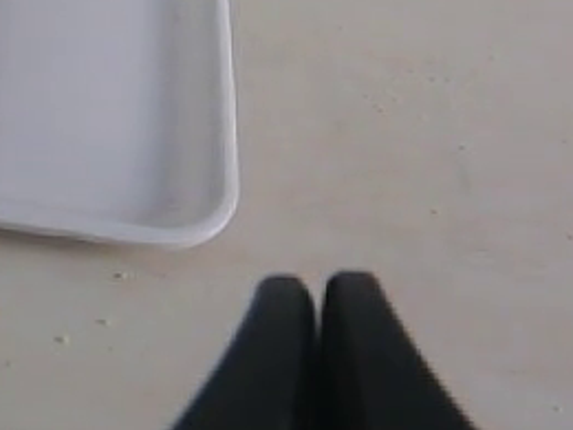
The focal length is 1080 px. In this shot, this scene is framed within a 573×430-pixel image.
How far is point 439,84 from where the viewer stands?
1.674 ft

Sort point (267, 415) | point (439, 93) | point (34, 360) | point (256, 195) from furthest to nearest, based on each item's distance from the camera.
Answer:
point (439, 93) → point (256, 195) → point (34, 360) → point (267, 415)

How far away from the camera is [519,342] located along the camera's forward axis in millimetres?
407

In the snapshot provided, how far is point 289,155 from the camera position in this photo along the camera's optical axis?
435 millimetres

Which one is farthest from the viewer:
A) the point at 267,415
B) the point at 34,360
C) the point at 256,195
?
the point at 256,195

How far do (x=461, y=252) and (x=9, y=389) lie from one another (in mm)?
185

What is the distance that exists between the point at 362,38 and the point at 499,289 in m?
0.153

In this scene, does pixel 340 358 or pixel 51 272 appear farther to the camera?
pixel 51 272

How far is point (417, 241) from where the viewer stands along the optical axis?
42.6 cm

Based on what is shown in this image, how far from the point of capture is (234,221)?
1.309 feet

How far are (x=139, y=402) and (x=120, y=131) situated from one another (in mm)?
117

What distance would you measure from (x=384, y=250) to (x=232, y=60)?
112mm

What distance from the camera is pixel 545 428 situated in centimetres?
38.2

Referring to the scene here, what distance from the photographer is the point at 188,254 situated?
0.381 metres

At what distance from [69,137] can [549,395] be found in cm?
19.5

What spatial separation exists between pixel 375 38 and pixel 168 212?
0.583 feet

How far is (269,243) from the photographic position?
39.7cm

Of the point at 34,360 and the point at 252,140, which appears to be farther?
the point at 252,140

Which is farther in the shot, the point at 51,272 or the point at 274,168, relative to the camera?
the point at 274,168

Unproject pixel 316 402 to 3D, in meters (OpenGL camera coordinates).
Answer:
(0.003, -0.016, -0.098)

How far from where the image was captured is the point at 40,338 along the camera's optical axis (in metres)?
0.337

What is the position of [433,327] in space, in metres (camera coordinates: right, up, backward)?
(0.053, -0.040, -0.397)

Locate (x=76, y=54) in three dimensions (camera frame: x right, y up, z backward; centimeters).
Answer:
(-8.4, 6.4, -43.4)
